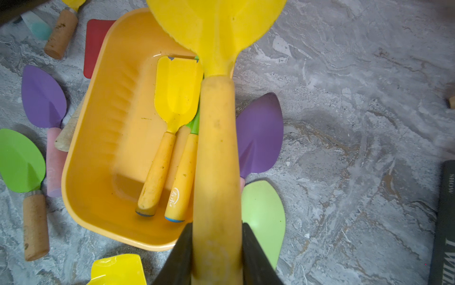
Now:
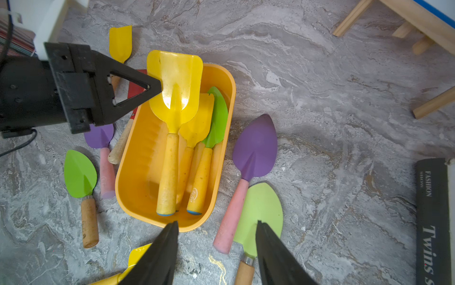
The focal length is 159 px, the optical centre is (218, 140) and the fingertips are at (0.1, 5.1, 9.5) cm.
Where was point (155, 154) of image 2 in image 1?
[123, 139]
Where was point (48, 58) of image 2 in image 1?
out of view
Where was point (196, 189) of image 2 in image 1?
[177, 190]
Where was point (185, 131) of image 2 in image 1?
[164, 111]
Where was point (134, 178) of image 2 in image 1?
[92, 172]
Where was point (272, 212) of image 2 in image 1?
[272, 218]
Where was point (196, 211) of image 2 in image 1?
[176, 219]
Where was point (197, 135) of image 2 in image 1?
[181, 117]
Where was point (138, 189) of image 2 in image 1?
[100, 186]
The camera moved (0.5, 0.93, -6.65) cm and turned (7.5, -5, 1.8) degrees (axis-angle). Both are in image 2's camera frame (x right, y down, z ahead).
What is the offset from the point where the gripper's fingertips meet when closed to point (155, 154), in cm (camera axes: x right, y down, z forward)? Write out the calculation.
In image 1: (123, 139)
Lens distortion: small
Without the rotation = (123, 139) rotated by (-7.5, 5, -1.8) degrees = (141, 162)
Parallax in x = 141 - 155 = -14 px
Pixels from centre = 141 - 218 = -77 px
Depth = (focal length · move right - pixels from centre · move ahead) / parallax = (159 · 0.5 - (-77) · (-6.65)) / (-14) = (79.5 - 512.05) / (-14) = -432.55 / (-14) = 30.9 cm
Right of the camera ≈ -12.3 cm
Down from the camera ≈ 2.4 cm
From the fingertips = (right, down, depth) - fingertips = (-12.3, 2.4, 30.9) - (0.1, 5.1, 9.5) = (-12.4, -2.7, 21.4) cm
Between the fingers? no
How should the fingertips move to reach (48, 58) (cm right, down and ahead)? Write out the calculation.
In image 1: out of view, so can't triangulate
Estimated depth ≈ 11.6 cm
Right of the camera ≈ -12.4 cm
Down from the camera ≈ -5.6 cm
From the fingertips = (right, down, depth) - fingertips = (-12.4, -5.6, 11.6) - (0.1, 5.1, 9.5) = (-12.5, -10.7, 2.1) cm
Between the fingers? no
